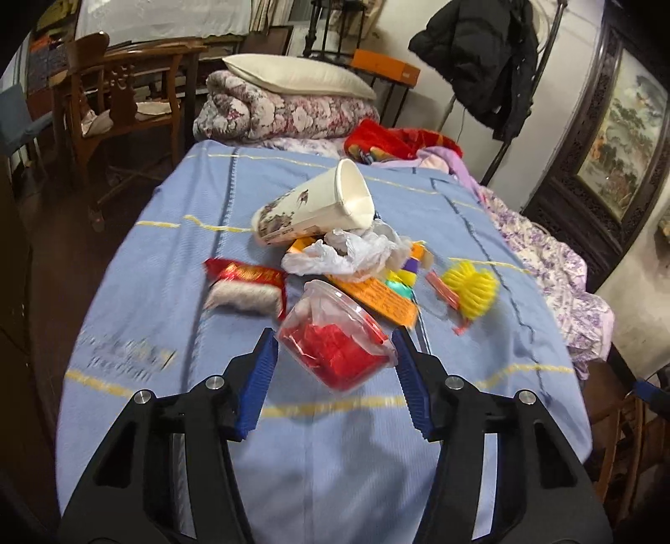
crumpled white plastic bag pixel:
(348, 251)
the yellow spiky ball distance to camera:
7.5 in
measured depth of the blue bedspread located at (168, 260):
7.0 in
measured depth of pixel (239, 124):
28.7 in
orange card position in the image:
(377, 297)
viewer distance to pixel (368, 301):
7.0 in
